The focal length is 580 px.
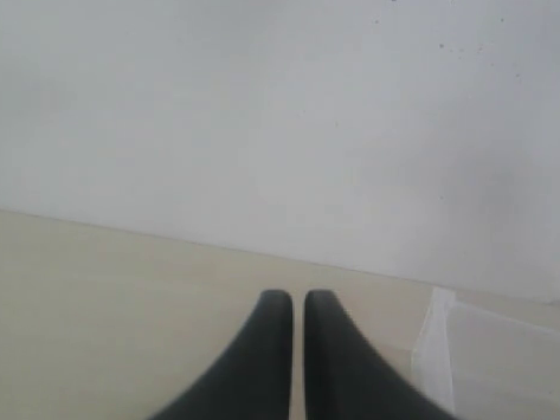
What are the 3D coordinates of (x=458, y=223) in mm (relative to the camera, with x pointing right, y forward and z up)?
(167, 539, -12)

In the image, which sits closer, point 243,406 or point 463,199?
point 243,406

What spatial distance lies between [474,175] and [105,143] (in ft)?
1.182

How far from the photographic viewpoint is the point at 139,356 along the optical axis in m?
0.474

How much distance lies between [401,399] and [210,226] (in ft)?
1.775

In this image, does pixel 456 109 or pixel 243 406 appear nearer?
pixel 243 406

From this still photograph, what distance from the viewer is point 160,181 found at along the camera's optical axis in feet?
1.971

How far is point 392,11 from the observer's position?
47.0cm

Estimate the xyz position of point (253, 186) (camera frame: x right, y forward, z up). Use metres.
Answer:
(-0.026, 0.575, 0.023)

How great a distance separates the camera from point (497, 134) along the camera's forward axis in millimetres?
493

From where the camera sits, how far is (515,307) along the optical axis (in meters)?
0.559

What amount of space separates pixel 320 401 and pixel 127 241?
1.937 feet

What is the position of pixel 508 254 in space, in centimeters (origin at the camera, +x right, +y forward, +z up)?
(21.4, 54.2, -4.2)

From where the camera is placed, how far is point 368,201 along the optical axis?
55.2cm

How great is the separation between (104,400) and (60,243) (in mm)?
251

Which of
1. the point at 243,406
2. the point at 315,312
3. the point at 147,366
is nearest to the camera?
the point at 243,406

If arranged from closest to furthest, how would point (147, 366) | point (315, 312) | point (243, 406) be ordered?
point (243, 406)
point (315, 312)
point (147, 366)

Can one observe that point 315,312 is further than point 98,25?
No

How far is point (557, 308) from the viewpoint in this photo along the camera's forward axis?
1.834 feet

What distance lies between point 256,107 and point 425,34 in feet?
0.534

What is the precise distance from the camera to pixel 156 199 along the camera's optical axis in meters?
0.612

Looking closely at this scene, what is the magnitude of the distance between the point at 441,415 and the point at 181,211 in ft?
1.819

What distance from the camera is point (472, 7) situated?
1.488ft
